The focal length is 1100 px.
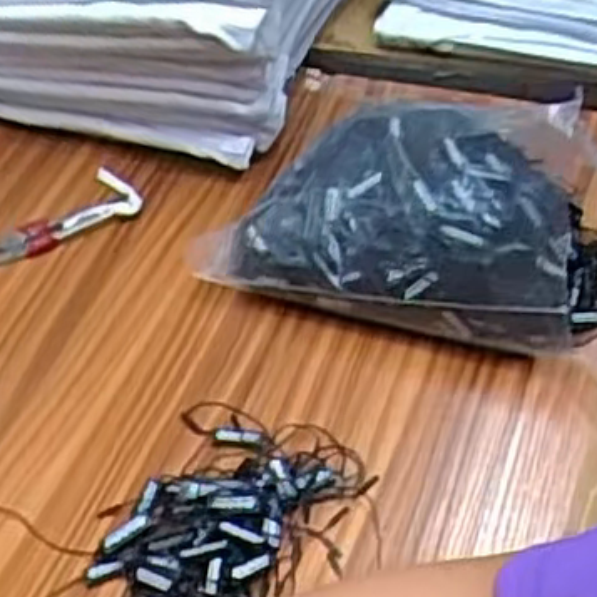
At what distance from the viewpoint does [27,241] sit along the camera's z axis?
2.394ft

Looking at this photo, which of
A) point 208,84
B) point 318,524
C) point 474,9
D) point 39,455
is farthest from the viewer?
point 474,9

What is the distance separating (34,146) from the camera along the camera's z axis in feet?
2.644

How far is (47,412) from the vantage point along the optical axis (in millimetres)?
638

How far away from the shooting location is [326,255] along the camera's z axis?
0.625m

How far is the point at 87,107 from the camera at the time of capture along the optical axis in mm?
768

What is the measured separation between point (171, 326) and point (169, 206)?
0.105 meters

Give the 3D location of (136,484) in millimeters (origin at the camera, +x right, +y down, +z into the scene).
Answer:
(-84, 97, 582)

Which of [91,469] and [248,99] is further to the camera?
[248,99]

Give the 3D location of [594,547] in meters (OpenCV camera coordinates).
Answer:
(0.101, 0.085, 0.369)

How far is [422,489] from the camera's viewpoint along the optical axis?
0.563 m

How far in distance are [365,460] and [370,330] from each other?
89 millimetres

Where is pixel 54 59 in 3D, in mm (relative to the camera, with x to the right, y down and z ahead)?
(-160, -157, 740)

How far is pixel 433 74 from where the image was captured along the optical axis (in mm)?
797

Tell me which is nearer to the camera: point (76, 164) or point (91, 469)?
point (91, 469)

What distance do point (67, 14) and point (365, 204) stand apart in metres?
0.231

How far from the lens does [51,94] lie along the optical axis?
77.2 cm

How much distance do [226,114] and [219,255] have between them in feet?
0.368

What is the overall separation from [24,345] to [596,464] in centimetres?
34.5

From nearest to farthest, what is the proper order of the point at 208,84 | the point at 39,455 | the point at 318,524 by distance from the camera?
the point at 318,524 → the point at 39,455 → the point at 208,84

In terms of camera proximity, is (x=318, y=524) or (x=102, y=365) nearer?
(x=318, y=524)

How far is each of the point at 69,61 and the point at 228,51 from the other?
12.4 cm

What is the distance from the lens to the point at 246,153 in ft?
2.423
